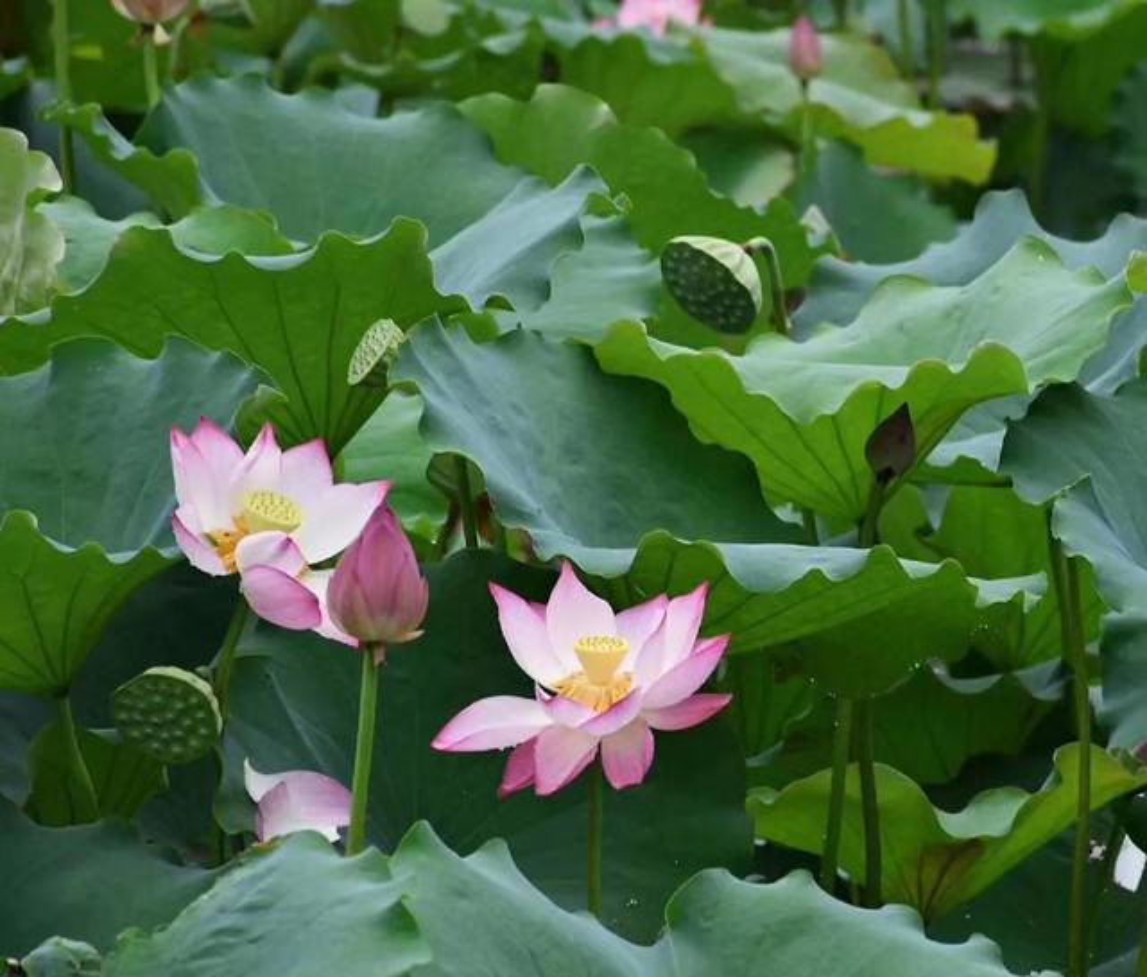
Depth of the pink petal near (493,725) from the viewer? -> The camera is 2.78 metres from the pink petal near (493,725).
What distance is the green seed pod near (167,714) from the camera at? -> The camera is 2.88 metres from the green seed pod near (167,714).
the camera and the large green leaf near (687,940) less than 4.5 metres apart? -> yes
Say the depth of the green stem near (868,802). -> Estimated at 3.14 metres.
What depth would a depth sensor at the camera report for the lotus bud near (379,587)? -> Close to 2.67 metres.
